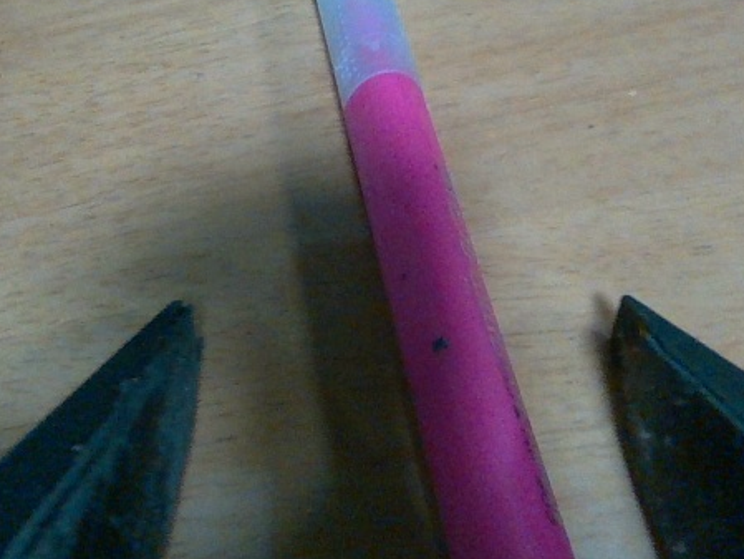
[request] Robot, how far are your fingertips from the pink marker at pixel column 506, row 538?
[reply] About 3.3cm.
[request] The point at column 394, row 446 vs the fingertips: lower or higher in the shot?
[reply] Lower.
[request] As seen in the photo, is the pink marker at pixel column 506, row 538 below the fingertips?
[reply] Yes.
